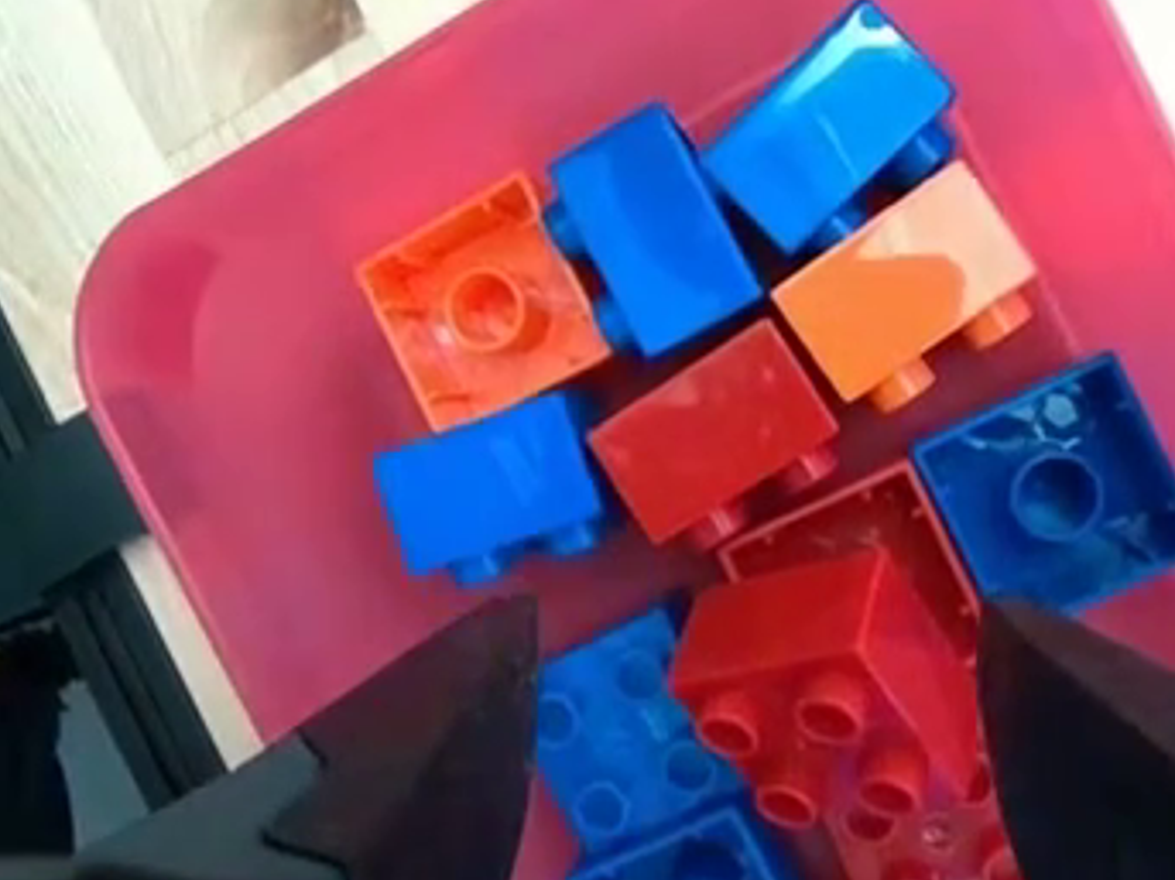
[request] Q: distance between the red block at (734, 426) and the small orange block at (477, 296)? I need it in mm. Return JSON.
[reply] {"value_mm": 43}
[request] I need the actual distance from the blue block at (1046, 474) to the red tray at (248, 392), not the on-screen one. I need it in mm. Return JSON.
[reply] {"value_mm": 118}
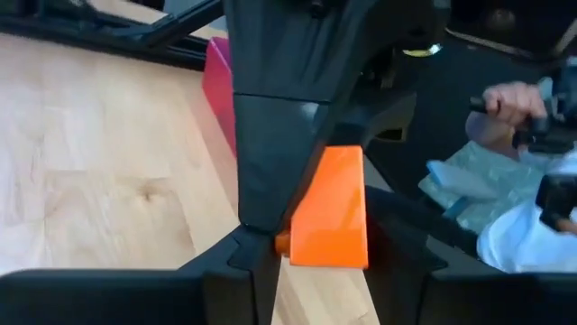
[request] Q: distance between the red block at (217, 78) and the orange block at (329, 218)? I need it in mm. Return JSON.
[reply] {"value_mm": 332}
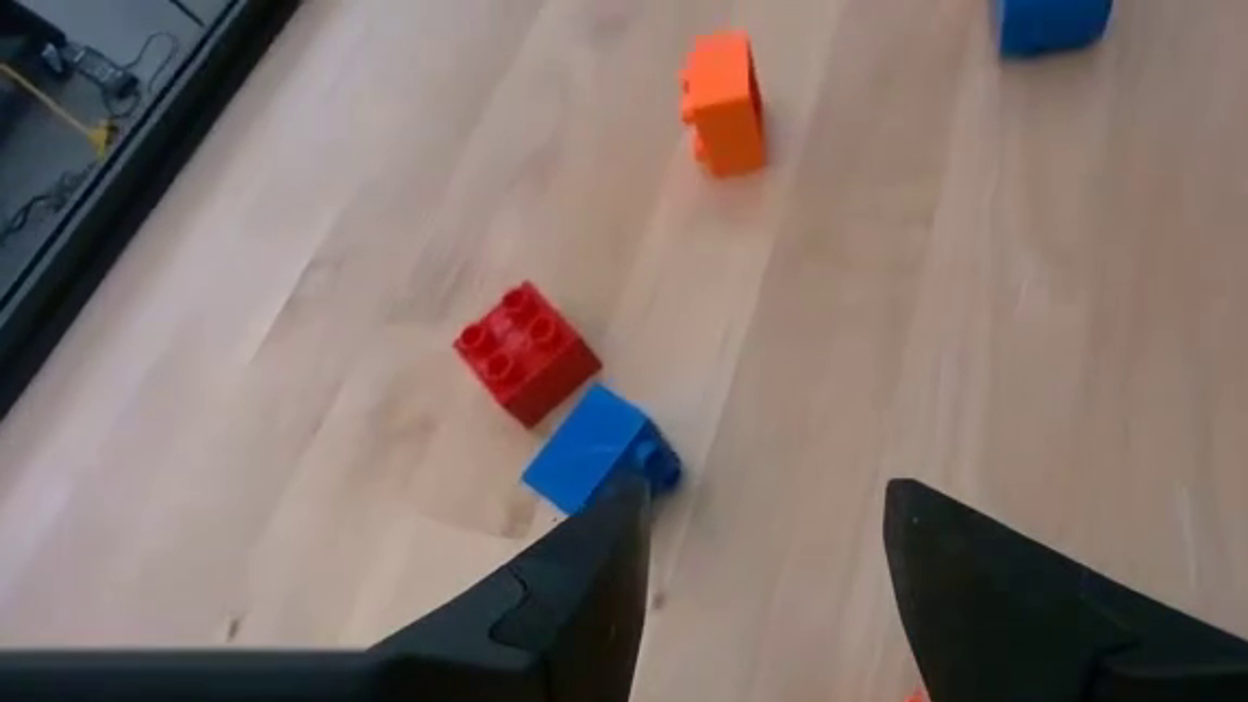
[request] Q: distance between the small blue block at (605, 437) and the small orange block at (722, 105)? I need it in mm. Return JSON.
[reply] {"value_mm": 116}
